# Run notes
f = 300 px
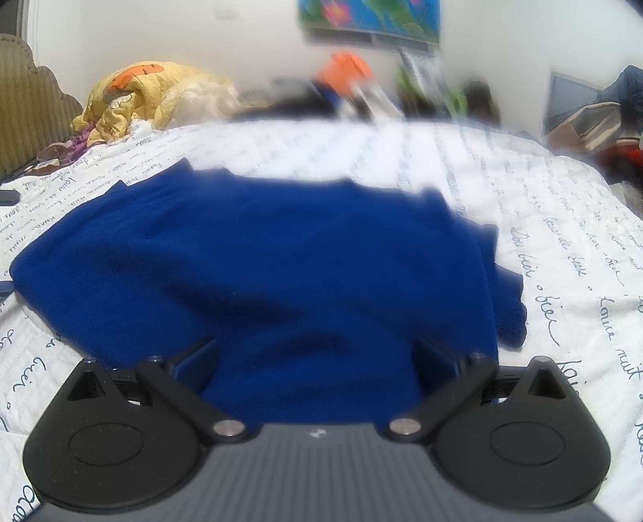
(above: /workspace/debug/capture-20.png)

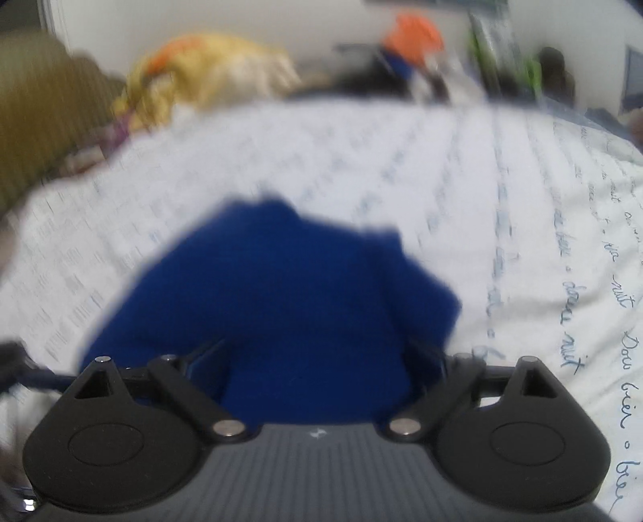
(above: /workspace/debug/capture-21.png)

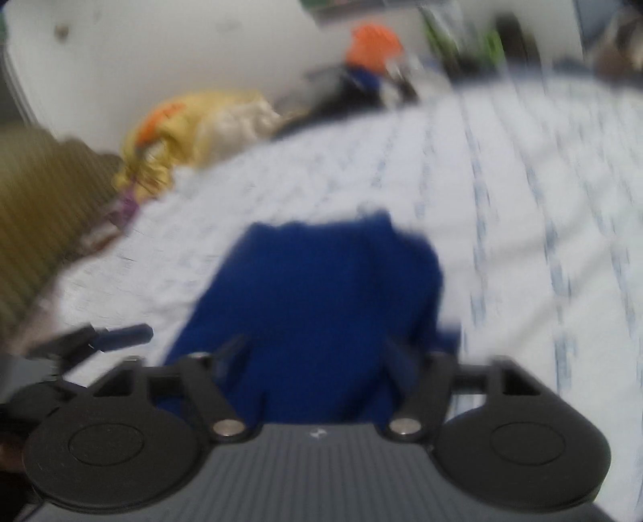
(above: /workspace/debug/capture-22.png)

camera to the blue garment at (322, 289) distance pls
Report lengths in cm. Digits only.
23.5
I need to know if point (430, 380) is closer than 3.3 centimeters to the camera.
No.
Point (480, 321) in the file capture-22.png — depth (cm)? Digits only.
18.9
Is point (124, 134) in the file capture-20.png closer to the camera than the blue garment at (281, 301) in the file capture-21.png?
No.
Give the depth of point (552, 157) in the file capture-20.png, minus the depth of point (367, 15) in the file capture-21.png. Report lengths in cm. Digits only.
-98.0
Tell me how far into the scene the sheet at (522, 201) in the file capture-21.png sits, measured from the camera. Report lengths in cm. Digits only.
26.2
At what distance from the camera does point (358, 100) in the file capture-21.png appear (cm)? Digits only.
57.2
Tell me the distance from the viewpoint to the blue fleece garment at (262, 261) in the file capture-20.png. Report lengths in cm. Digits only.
17.5
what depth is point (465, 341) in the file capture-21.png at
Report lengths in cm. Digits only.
16.9
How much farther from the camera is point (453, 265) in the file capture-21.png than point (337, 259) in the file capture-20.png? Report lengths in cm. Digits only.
4.0
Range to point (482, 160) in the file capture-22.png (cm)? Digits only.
32.9
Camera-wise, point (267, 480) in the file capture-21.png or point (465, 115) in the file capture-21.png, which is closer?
point (267, 480) in the file capture-21.png
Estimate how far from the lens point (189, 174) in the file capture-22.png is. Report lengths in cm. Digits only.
73.8
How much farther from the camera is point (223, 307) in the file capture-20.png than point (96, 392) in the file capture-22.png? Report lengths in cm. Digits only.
9.0
